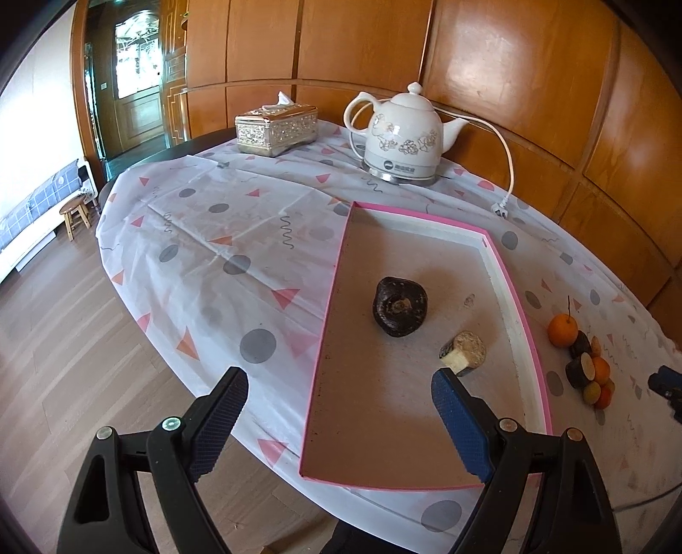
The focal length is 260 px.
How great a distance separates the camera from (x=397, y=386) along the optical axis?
0.189m

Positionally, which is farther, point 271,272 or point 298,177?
point 298,177

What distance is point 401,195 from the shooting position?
1.276 ft

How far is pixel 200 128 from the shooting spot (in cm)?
94.1

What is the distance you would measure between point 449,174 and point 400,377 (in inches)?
18.74

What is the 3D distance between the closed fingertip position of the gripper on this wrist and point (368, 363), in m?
0.075

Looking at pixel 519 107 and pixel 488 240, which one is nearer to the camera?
pixel 488 240

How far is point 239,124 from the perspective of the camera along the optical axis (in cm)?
45.9

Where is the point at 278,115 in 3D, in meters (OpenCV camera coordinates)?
(-0.126, -0.378, 0.442)

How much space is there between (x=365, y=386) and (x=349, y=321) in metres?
0.060

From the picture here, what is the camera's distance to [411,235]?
0.322 m

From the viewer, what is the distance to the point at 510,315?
230 mm

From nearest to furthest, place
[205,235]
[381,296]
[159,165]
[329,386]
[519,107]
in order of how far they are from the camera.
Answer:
[329,386]
[381,296]
[205,235]
[519,107]
[159,165]

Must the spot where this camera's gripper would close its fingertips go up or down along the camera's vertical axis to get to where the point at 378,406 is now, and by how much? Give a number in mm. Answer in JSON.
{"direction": "down", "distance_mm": 45}

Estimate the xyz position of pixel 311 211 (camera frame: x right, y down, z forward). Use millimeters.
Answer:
(-38, -116, 342)

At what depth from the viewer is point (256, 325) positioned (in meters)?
0.216

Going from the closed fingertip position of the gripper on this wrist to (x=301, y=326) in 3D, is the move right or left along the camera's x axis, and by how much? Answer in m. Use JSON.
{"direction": "left", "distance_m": 0.032}

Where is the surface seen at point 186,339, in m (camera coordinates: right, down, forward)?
(-0.147, 0.041, 0.219)

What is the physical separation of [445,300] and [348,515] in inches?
8.52

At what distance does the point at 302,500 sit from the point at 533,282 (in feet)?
2.218

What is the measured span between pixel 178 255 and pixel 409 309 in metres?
0.258

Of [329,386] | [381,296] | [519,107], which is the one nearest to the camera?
[329,386]

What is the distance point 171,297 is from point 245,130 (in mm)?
431

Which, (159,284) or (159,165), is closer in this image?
(159,284)

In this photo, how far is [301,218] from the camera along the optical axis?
0.330 m

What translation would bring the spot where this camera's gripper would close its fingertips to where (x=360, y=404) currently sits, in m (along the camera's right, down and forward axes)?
(0.015, 0.042, 0.047)

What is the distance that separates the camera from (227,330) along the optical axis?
0.211 m
